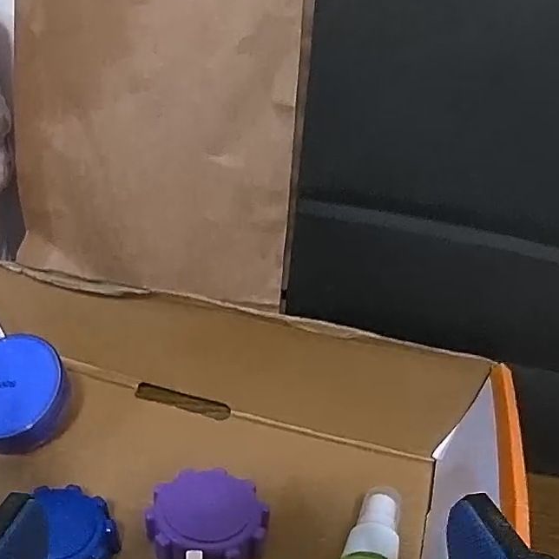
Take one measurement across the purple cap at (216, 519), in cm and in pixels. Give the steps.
Real size ≈ 5.2 cm
Edge pixels: (144, 512), (268, 525)
Size in the image = sqrt((268 - 144)^2 + (525 - 512)^2) = 125 px
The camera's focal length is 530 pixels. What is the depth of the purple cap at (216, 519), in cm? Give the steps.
Distance = focal length * real size / size in the image = 530 * 5.2 / 125 = 22.0 cm
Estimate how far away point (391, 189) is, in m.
0.221
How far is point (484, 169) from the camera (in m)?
0.205
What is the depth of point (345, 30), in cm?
19.3
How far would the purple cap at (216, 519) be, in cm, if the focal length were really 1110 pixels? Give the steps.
Distance = focal length * real size / size in the image = 1110 * 5.2 / 125 = 46.2 cm
